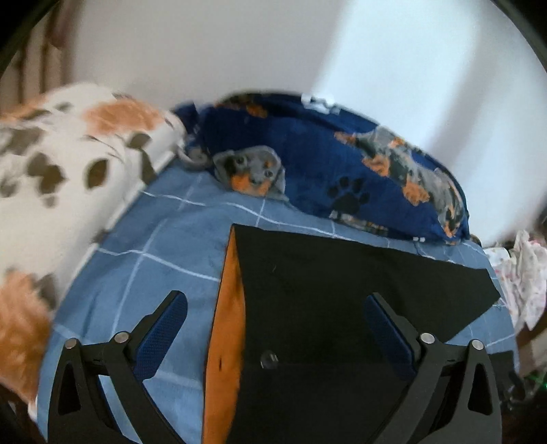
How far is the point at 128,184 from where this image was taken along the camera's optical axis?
262mm

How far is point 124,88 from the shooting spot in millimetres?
352

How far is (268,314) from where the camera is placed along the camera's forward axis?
0.655ft

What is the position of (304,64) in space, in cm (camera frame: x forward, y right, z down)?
(34.7, 6.6, -36.4)

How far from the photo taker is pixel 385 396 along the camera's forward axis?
6.21 inches

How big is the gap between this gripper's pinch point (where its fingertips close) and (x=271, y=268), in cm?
10.9

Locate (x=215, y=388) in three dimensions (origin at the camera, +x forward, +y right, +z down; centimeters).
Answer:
(14.8, -5.4, 14.5)

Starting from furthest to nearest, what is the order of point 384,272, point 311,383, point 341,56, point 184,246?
point 341,56
point 384,272
point 184,246
point 311,383

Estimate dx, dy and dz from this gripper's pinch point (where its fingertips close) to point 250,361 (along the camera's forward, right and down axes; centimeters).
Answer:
(4.2, -2.2, 8.9)

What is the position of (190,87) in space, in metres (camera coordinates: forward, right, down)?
(0.382, -0.197, -0.341)

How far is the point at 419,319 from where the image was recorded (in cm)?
24.8

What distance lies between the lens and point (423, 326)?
243mm

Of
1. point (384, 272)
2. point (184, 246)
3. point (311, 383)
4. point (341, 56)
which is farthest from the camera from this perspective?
point (341, 56)

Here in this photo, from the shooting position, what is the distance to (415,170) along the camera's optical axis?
382 mm

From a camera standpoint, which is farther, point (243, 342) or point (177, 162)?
point (177, 162)

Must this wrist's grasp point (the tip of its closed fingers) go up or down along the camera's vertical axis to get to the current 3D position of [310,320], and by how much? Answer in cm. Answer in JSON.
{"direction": "down", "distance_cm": 5.9}

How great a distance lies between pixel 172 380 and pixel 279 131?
39.6 cm

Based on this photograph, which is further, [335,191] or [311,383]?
[335,191]

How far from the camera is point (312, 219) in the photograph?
1.178 feet

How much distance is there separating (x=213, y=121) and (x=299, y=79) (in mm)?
211

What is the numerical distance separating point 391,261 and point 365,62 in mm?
431

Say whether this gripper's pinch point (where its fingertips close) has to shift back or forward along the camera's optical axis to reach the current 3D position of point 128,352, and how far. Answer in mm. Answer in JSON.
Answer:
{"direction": "back", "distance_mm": 76}

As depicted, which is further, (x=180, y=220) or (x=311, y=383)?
(x=180, y=220)

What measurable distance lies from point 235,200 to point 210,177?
79 mm

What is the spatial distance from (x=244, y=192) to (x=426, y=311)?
0.38 m

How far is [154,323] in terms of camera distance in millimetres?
74

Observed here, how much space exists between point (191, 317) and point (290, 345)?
0.349 ft
